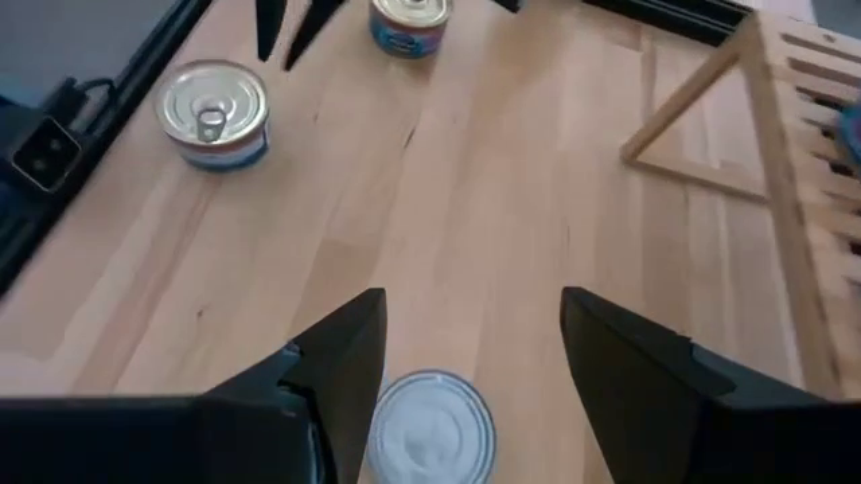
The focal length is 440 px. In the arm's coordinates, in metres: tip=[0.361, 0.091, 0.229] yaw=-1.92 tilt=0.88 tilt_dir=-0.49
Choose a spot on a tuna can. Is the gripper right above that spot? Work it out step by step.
Tuna can: pixel (210, 98)
Going straight down, the gripper lands at: (392, 418)
Offset right in the picture ≈ -0.157 m
Offset up in the picture ≈ 0.228 m
Picture right, in the arm's axes = (cos(yaw), sin(yaw)) = (cos(-1.92), sin(-1.92)) = (-0.342, -0.940)
Picture up, in the arm's axes = (-sin(yaw), cos(yaw)) = (0.940, -0.342)
Move = offset right × picture right + offset up × picture up = -0.157 × (-0.342, -0.940) + 0.228 × (0.940, -0.342) = (0.268, 0.070) m
New position = tip + move = (0.361, 0.091) + (0.268, 0.070) = (0.629, 0.161) m
Length of the move = √(0.268² + 0.070²) = 0.277 m
Lined up (within 0.02 m)? 0.277 ≥ 0.02, so no
